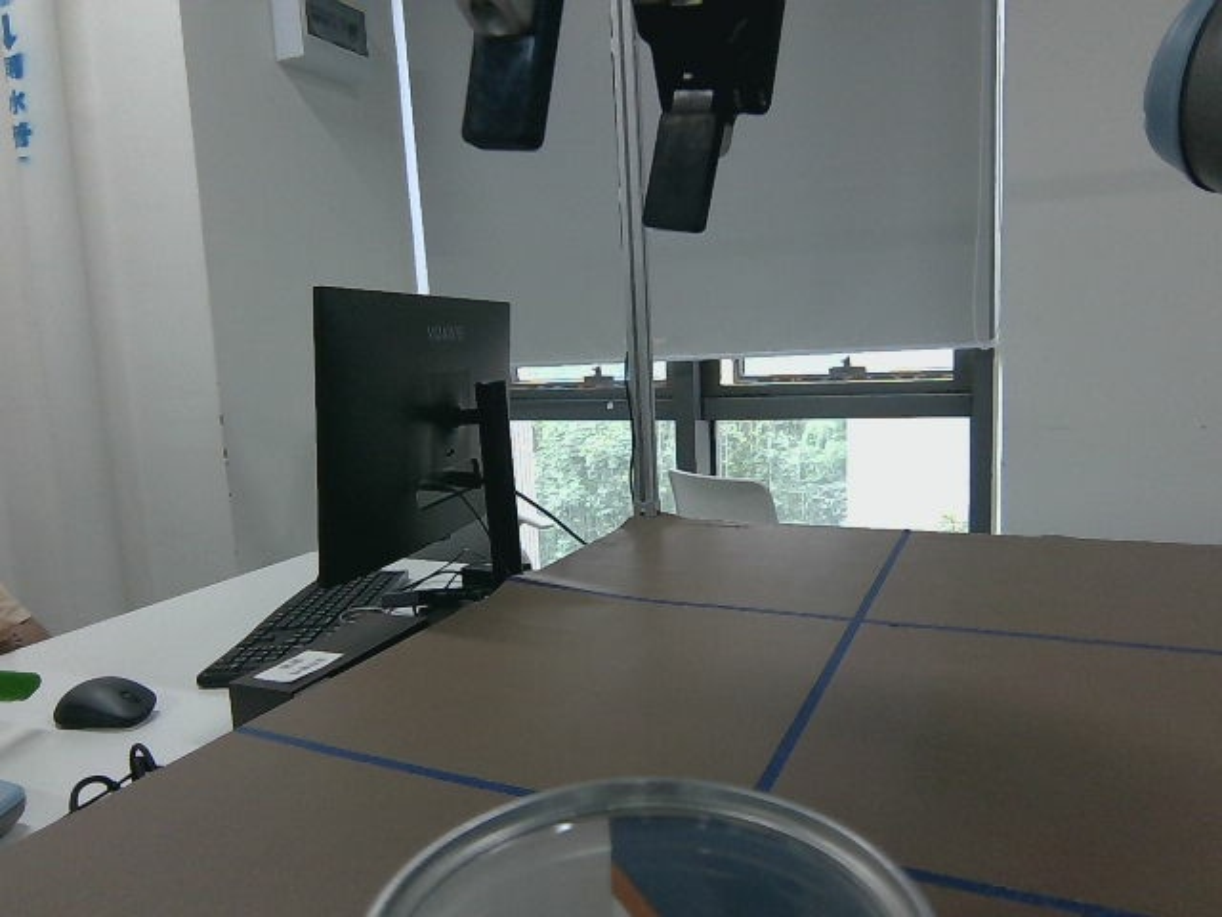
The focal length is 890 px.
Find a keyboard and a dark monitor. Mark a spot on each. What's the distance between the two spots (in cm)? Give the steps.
Keyboard: pixel (312, 616), depth ≈ 121.9 cm
Dark monitor: pixel (409, 367), depth ≈ 105.8 cm
Difference in the image plane ≈ 36.6 cm
Depth difference = 121.9 - 105.8 = 16.1 cm
Straight-line distance = √(difference in the image plane² + depth difference²) = √(36.6² + 16.1²) = 40.0 cm
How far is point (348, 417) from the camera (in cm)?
93.9
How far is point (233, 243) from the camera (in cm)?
215.3
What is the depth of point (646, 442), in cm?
132.7
